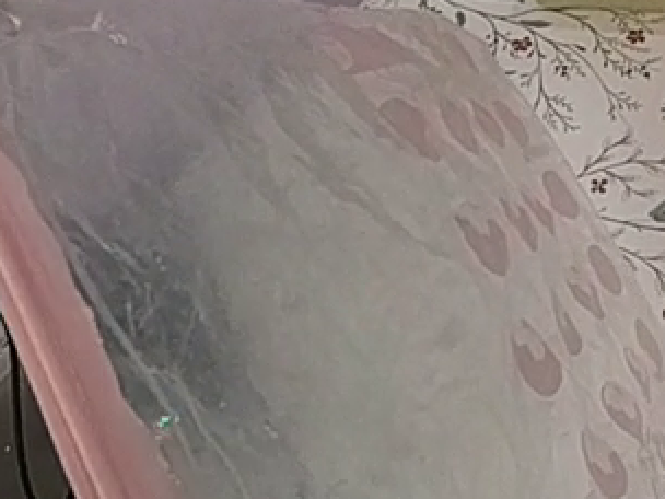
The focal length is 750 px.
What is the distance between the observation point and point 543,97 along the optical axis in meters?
0.508

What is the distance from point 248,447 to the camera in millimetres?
117

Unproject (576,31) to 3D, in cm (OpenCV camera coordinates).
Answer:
(17.7, -16.5, 52.0)

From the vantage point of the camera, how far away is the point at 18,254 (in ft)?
0.320

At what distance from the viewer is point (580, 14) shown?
0.526 meters

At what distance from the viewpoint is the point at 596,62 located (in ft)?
1.627

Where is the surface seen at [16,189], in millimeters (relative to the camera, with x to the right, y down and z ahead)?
(-45, -9, 101)

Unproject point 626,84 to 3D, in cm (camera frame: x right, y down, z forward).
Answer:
(19.6, -11.6, 47.1)

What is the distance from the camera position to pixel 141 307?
0.371ft

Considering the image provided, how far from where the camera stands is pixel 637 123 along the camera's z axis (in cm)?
45.2

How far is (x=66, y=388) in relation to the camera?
94 millimetres

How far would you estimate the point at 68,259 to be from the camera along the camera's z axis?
0.105 metres
